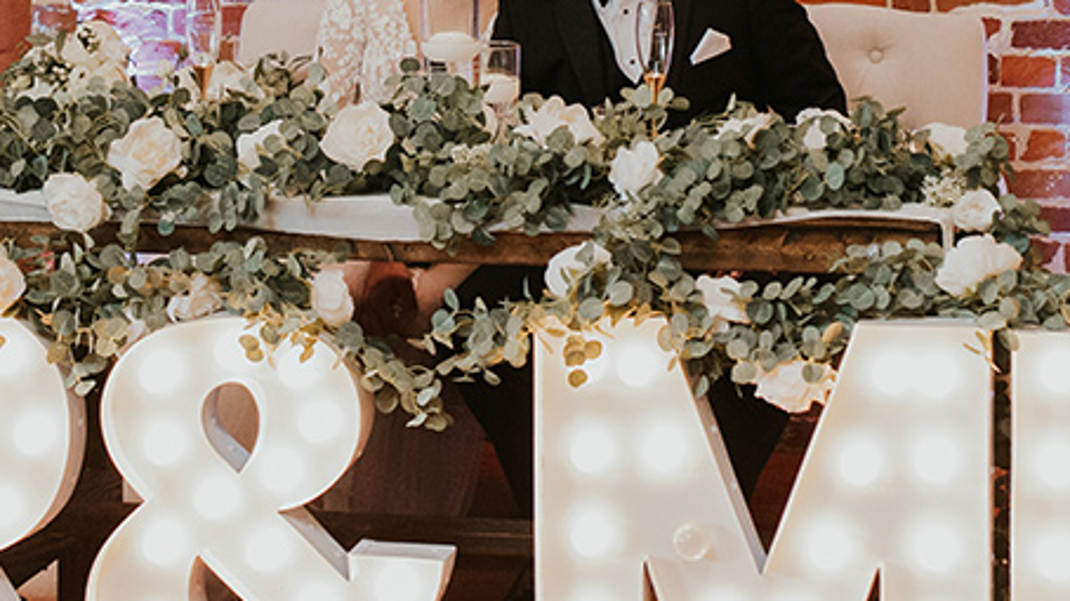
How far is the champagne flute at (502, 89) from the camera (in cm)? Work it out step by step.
Edges: (493, 40), (493, 138)
Real size ~ 11.2 cm
Size in the image = 138 - 40 = 98 px
Focal length ~ 1960 px
Distance from the camera = focal length * real size / size in the image = 1960 * 11.2 / 98 = 224.0 cm
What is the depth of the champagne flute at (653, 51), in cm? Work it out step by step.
Edges: (655, 0), (655, 101)
Real size ~ 11.9 cm
Size in the image = 101 - 0 = 101 px
Distance from the camera = focal length * real size / size in the image = 1960 * 11.9 / 101 = 230.9 cm
